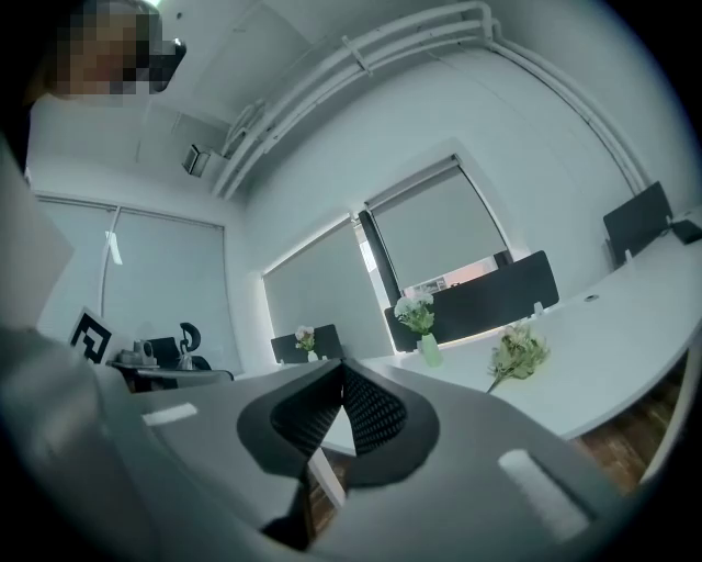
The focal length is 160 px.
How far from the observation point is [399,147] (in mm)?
855

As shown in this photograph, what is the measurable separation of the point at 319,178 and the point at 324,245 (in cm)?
53.7

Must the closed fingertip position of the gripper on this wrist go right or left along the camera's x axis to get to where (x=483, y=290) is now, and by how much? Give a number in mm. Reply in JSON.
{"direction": "right", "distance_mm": 564}

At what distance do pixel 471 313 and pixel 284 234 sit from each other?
1419 millimetres

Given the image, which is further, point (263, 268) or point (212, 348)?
point (263, 268)

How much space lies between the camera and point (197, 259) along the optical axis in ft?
4.180

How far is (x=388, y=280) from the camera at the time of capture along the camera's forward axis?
1.118m

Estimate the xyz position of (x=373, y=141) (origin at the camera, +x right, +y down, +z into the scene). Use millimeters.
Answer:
(166, -943, 951)

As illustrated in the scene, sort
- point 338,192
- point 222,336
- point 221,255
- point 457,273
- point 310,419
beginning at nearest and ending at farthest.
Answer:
point 310,419 → point 457,273 → point 338,192 → point 222,336 → point 221,255

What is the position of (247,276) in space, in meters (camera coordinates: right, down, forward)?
(-1.123, -0.015, 1.656)

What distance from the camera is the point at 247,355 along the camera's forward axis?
4.474ft

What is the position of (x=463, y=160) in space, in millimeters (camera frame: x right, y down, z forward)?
(683, -700, 756)

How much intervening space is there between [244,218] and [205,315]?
4.077 feet

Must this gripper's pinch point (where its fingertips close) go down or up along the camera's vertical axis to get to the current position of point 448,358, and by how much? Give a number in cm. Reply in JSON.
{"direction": "down", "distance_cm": 25.6}

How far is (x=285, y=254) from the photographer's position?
150.5 centimetres

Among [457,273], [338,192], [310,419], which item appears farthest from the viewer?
[338,192]

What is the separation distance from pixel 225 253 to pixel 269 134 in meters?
1.270

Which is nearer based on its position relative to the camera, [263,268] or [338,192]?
[338,192]

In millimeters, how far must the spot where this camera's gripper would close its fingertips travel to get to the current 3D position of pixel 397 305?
568

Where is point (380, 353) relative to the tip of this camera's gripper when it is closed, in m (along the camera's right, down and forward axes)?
(0.208, 0.452, 0.918)

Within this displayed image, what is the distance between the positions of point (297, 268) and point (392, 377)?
146.6cm

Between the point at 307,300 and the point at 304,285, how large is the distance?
127 millimetres

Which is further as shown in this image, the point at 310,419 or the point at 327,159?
the point at 327,159

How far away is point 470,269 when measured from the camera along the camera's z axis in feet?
2.850

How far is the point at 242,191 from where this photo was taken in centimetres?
189.6

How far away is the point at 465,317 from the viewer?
24.32 inches

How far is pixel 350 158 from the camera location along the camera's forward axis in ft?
3.414
